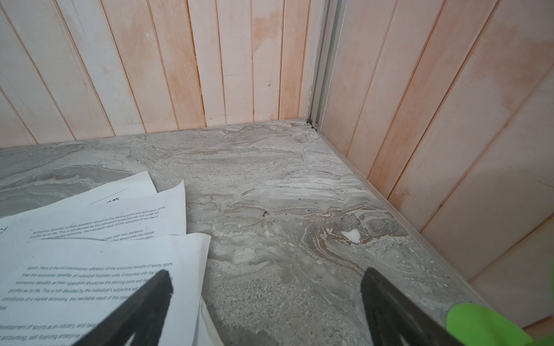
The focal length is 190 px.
1. Which way could the green goblet seen at x=485, y=326 slide in the image and risk hitting the files seen at x=89, y=270, right or left?
Left
2. Seen from the camera, does reaching the green goblet seen at x=485, y=326 from its right put the hand between the files seen at x=89, y=270 and the green goblet seen at x=485, y=326?
No
3. Which of the files seen at x=89, y=270 or the green goblet seen at x=485, y=326 would a wiper moving downward from the image's top border reach sooner?
The files
